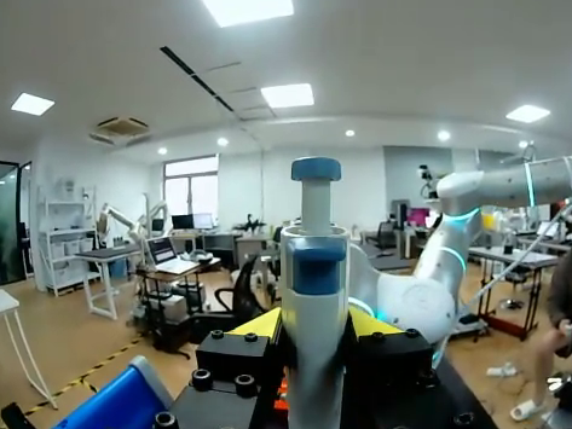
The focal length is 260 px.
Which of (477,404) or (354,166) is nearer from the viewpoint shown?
(477,404)

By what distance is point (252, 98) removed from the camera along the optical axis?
3072 millimetres

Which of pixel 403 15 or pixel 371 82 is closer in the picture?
pixel 403 15

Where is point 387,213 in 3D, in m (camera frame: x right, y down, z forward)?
(2.137, -0.024, 5.129)

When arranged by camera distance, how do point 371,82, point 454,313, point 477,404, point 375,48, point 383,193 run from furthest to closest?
point 383,193 > point 371,82 > point 375,48 > point 477,404 > point 454,313

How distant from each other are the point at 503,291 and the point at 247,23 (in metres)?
4.308

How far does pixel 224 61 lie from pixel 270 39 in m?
0.548

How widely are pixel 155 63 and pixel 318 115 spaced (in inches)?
98.38

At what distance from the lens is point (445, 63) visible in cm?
189.0

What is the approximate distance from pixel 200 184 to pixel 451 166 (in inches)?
229.99

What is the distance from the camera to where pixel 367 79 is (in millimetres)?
2506

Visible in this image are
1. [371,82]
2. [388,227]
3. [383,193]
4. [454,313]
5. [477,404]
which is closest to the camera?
[454,313]

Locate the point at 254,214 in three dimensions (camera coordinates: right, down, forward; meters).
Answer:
(-0.675, 0.001, 5.497)

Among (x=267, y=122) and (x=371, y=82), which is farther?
(x=267, y=122)

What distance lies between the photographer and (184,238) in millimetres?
5274

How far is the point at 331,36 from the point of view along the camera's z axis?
177.2 cm

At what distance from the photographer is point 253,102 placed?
3.211 meters

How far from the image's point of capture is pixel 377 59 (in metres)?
2.077

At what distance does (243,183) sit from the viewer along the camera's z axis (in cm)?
556.5

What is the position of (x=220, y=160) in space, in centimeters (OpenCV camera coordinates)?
(-151.1, -123.7, 568.2)

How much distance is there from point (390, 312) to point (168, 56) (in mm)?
2518

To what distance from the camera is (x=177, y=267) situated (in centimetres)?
196.6

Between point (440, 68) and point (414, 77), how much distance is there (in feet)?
1.215
